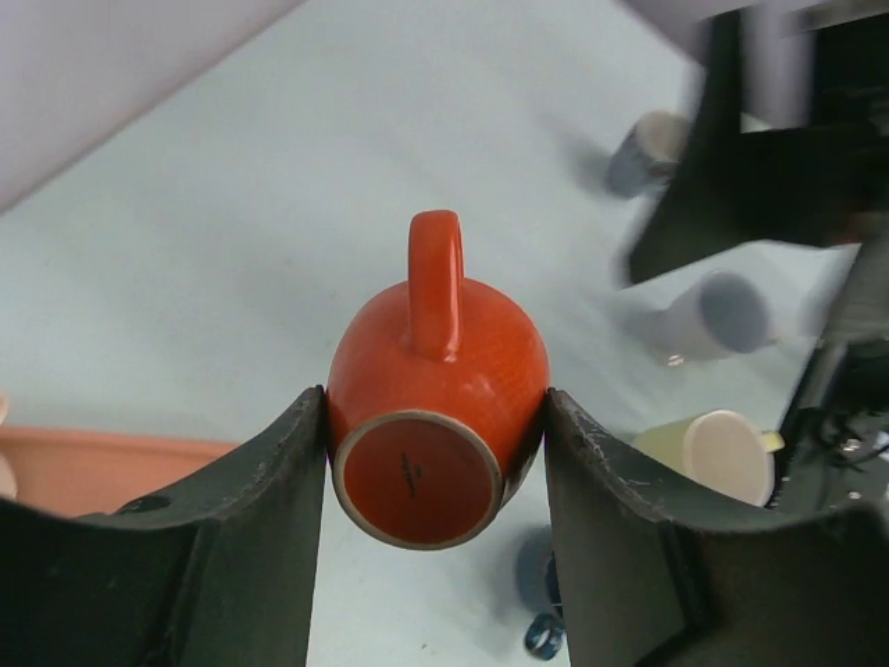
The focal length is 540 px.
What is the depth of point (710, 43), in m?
0.226
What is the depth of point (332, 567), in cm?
43.4
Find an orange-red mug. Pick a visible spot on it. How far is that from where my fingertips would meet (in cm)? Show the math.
Where the fingertips would meet: pixel (437, 397), depth ~ 14.9 cm
Orange-red mug: pixel (439, 378), depth ~ 11.0 cm
Forward = object depth - fingertip depth = 11.0 - 14.9 = -3.9 cm
Right of the fingertips ~ 0.1 cm
Down from the fingertips ~ -0.8 cm
Total distance = sqrt(forward**2 + right**2 + down**2) = sqrt((-3.9)**2 + 0.1**2 + (-0.8)**2) = 4.0 cm
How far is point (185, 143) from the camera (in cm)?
51.2
